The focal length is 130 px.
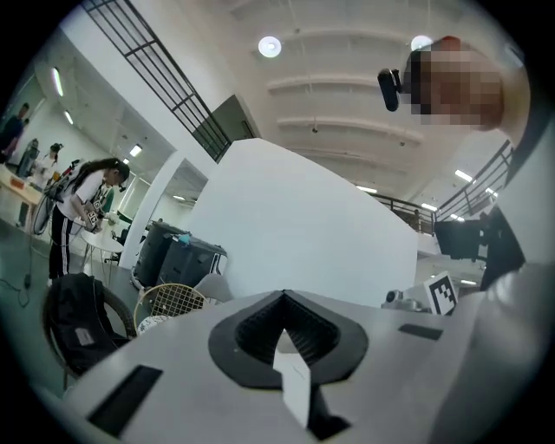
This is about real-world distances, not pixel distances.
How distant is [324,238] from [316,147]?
4997 millimetres

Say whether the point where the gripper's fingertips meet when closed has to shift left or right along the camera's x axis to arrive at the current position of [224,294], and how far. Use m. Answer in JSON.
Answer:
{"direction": "left", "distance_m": 0.617}

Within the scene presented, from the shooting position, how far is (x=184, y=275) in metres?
1.110

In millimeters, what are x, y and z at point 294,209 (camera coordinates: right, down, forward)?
(204, -194, 1813)

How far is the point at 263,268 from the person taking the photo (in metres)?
1.616

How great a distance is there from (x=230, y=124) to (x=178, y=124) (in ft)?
6.374

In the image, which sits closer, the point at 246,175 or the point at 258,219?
the point at 258,219

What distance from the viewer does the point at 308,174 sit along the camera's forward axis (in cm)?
197.9

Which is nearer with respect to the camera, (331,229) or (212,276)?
(212,276)

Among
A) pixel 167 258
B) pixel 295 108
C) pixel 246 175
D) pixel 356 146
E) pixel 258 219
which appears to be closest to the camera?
pixel 167 258

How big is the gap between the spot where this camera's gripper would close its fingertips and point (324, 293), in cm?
150.0

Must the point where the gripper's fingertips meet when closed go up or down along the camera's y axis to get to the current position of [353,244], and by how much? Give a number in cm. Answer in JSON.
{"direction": "down", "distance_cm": 20.5}

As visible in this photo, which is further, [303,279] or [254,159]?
[254,159]

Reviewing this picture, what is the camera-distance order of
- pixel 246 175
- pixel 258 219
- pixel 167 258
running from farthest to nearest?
pixel 246 175
pixel 258 219
pixel 167 258

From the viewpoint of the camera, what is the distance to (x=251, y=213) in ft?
6.527

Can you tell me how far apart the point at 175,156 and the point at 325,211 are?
9.345ft

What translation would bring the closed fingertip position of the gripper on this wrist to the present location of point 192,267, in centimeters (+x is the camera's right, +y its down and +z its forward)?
(-91.3, 40.9, 107.2)

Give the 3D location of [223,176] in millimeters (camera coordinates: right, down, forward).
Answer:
(-1216, -1010, 2602)

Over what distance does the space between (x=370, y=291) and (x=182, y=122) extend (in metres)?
4.194

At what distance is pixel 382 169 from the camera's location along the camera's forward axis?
4.501 meters

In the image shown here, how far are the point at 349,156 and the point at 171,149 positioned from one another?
19.086ft

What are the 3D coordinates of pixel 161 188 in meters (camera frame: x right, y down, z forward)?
(-2.167, -0.639, 1.882)

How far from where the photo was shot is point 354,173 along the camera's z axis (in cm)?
536.4

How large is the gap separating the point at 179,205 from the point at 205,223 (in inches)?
179.51

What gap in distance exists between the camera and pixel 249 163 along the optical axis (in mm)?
2497

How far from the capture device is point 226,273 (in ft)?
5.655

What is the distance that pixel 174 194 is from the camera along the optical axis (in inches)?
192.60
